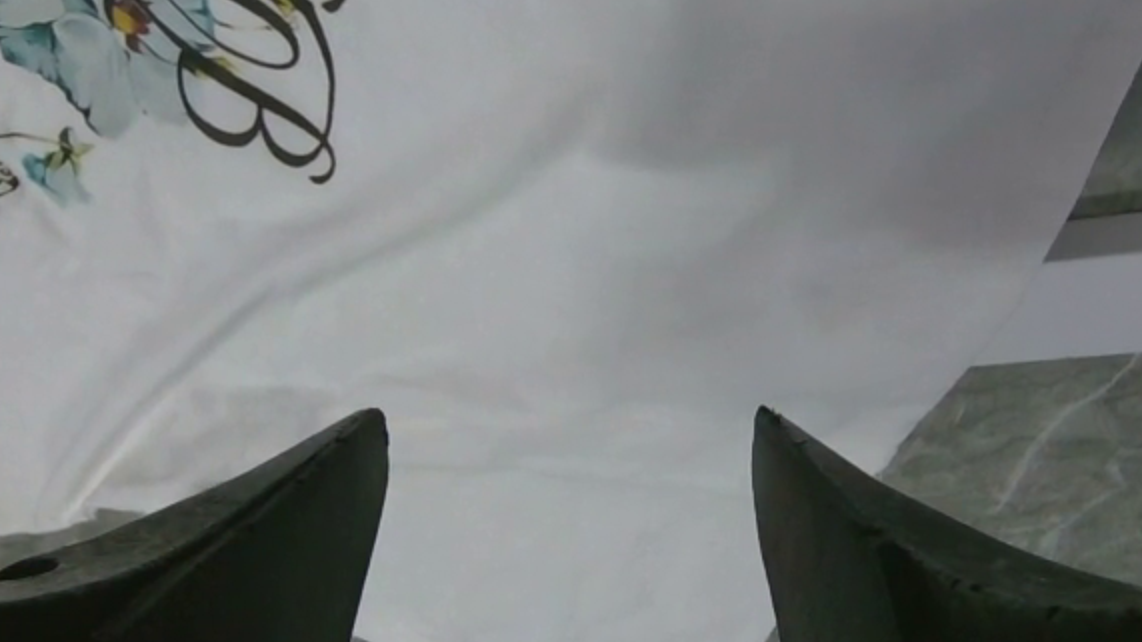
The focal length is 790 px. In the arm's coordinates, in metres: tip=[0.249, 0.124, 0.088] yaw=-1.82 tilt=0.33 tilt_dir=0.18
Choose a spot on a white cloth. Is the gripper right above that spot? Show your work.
White cloth: at (705, 137)
Where the gripper would land: (618, 245)
Offset right in the image ~ 0.022 m
Offset up in the image ~ 0.032 m
Image right, in the arm's axes = (cos(yaw), sin(yaw)) = (cos(-1.82), sin(-1.82)) = (-0.247, -0.969)
Image up, in the arm's axes = (-sin(yaw), cos(yaw)) = (0.969, -0.247)
Move = offset right * image right + offset up * image up = 0.022 * (-0.247, -0.969) + 0.032 * (0.969, -0.247) = (0.026, -0.029) m
Goal = tip + move = (0.249, 0.124) + (0.026, -0.029) = (0.275, 0.095) m
Distance to move = sqrt(0.026**2 + (-0.029)**2) = 0.039 m
Lined up (within 0.02 m)? 0.039 >= 0.02, so no
